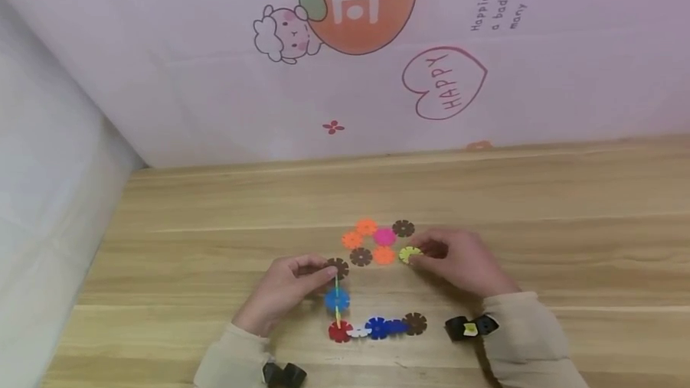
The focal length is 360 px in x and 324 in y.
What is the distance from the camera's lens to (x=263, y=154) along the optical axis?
2.154 ft

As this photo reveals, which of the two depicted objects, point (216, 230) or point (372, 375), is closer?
point (372, 375)

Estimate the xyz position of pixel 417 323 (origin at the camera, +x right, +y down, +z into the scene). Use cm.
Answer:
(9.0, 18.1, 46.7)

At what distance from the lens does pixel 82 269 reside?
535 mm

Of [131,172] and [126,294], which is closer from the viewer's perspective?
[126,294]

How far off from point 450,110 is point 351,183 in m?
0.195

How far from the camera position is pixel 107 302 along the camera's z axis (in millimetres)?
499

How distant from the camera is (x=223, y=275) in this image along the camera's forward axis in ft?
1.730

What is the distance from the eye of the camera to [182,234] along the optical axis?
57.7 centimetres

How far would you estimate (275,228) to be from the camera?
22.80 inches

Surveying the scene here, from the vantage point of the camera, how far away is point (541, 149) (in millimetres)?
645

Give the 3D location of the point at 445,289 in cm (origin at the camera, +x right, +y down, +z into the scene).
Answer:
(13.3, 14.3, 50.5)

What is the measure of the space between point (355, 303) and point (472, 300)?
0.150m

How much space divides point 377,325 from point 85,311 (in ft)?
1.399

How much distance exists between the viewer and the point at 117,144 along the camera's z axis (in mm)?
635

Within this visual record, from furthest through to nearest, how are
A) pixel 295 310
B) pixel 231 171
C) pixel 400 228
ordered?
pixel 231 171 > pixel 400 228 > pixel 295 310

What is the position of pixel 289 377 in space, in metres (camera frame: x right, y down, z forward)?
(-0.062, 0.233, 0.401)

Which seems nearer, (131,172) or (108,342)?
(108,342)

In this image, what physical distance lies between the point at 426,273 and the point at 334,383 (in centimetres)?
19.6

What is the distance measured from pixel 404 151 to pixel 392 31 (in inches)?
10.10

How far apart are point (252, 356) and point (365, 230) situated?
269 mm

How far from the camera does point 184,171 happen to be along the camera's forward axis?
67.6cm

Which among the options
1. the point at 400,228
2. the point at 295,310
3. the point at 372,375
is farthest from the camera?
the point at 400,228
